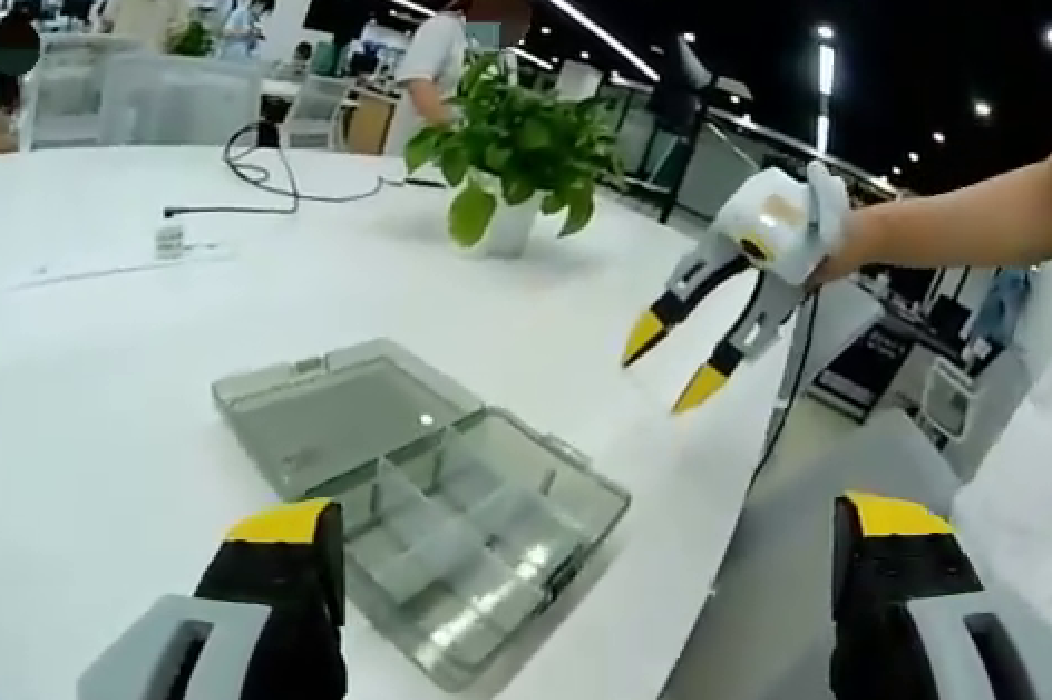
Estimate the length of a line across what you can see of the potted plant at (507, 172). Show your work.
Actual span ≈ 27.0 cm
Edges: (454, 238), (564, 103)
Apparent span = √((564 - 454)² + (238 - 103)²) = 174 px
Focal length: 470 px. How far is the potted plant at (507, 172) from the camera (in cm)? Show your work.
Distance from the camera = focal length · actual span / apparent span = 470 · 27.0 / 174 = 72.9 cm
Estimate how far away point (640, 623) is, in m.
0.234
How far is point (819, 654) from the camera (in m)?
0.170
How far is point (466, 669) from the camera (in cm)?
14.0
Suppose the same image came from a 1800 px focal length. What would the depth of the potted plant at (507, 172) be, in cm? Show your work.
Distance from the camera = focal length · actual span / apparent span = 1800 · 27.0 / 174 = 279.3 cm
